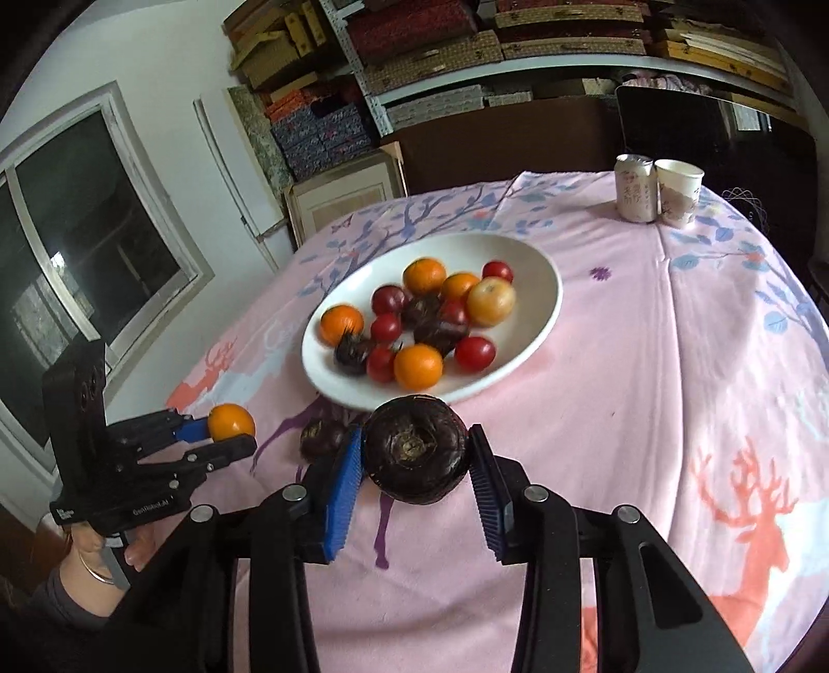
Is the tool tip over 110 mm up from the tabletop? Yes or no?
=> no
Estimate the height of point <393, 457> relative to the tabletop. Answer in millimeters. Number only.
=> 102
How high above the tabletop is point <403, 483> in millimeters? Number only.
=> 98
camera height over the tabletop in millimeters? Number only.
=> 195
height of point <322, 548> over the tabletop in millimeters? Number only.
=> 129
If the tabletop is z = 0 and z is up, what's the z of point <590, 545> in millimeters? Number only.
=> 110
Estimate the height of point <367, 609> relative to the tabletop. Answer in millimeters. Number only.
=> 0
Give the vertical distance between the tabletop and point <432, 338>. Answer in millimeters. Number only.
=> 38
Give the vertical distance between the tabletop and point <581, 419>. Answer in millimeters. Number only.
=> 0
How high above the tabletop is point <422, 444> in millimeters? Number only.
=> 101
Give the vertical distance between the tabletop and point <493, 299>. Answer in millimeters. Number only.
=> 35
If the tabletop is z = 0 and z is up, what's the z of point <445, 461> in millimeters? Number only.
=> 99
